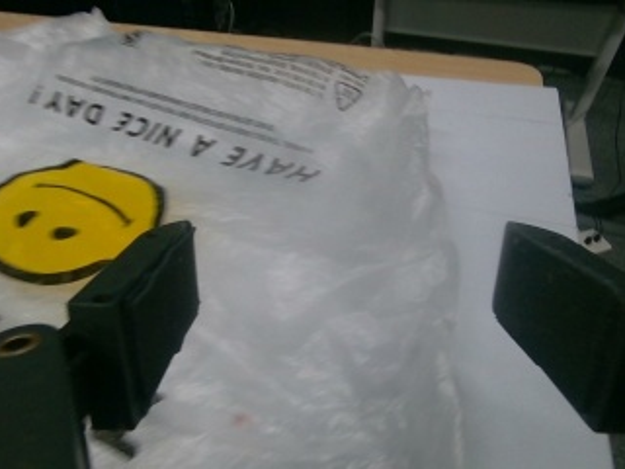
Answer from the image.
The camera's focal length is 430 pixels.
What's the z-distance of the point at (540, 61) from the camera? Reply in plain English.
Seen from the camera, the point at (540, 61) lies at a depth of 148.3 centimeters.
Quick one: depth of the point at (467, 43)? Reply in plain English.
From the lens, the point at (467, 43) is about 150.6 centimeters away.
Checking: how far is the point at (399, 38) from my camera right now? Reply in plain English.
Measured from the camera, the point at (399, 38) is 156.2 centimeters away.
Distance, the point at (303, 321) to the point at (532, 280)? Reply in plain English.
The 3D distance between the point at (303, 321) and the point at (532, 280) comes to 10.4 centimeters.
The point at (540, 61) is how far from the point at (174, 282)? Reply in plain English.
The 3D distance between the point at (174, 282) and the point at (540, 61) comes to 173.6 centimeters.
Is the distance from the camera to the point at (303, 321) smaller than the distance from the camera to the point at (174, 282)? Write 1 for yes and 0 for no.
0
The point at (532, 280) further away than the point at (293, 401)? Write 1 for yes and 0 for no.
0
Estimate the real-world distance between the point at (399, 38) and the point at (467, 43). Reply in plain English.
Measured point to point, the point at (399, 38) and the point at (467, 43) are 24.3 centimeters apart.
